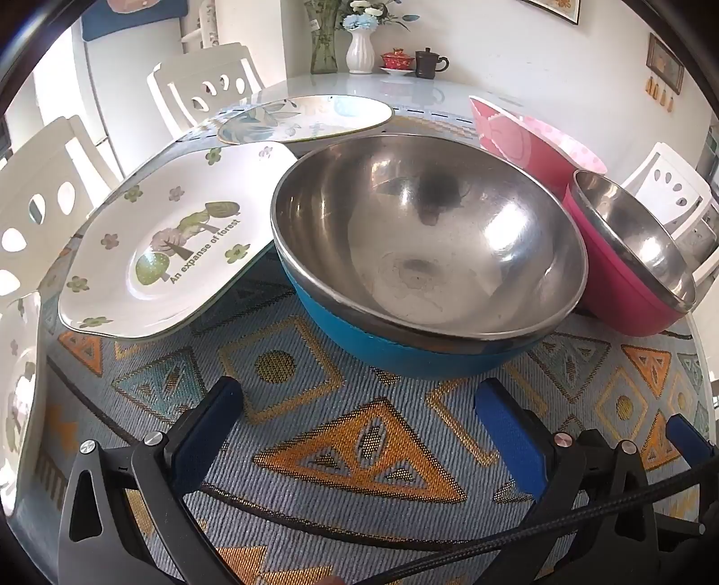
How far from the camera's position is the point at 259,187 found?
0.604ft

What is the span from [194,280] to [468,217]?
0.507 ft

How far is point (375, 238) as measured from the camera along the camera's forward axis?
124 millimetres

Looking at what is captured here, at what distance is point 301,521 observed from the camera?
3.11 inches

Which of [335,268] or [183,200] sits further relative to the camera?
[183,200]

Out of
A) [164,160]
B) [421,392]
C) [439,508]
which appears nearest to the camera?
[439,508]

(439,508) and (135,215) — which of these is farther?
(135,215)

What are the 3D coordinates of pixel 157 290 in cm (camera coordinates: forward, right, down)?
(14.0, -12.4, -0.6)

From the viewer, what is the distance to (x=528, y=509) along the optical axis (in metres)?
0.075

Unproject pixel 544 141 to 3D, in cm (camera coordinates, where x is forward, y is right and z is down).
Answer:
(13.0, 12.6, -10.7)

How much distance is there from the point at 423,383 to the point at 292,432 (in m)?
0.059

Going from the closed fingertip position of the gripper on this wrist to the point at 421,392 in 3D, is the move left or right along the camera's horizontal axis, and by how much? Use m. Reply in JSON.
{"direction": "right", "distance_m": 0.028}

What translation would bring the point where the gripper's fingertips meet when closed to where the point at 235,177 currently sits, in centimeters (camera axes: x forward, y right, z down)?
(6.1, -9.8, -13.4)

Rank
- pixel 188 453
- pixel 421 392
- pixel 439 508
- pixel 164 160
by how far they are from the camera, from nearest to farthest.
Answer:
pixel 188 453, pixel 439 508, pixel 421 392, pixel 164 160

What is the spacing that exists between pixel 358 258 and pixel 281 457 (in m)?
0.090

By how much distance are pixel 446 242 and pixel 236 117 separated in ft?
1.037

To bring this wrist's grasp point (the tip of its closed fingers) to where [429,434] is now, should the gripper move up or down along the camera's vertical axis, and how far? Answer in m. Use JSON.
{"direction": "down", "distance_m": 0.020}

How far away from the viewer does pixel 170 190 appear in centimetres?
18.7

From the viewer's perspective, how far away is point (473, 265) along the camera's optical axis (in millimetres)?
121

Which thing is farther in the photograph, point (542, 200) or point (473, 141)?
point (473, 141)

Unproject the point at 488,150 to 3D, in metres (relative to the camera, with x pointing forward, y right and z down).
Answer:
(0.187, 0.110, -0.125)

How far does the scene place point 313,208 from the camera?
10.5 centimetres

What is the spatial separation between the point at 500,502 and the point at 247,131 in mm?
401

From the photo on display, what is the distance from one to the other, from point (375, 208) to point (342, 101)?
29.3 centimetres

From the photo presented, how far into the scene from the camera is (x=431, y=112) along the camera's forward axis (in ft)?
1.175

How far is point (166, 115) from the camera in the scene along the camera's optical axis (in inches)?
14.35

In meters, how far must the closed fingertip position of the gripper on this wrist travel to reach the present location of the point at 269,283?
0.067
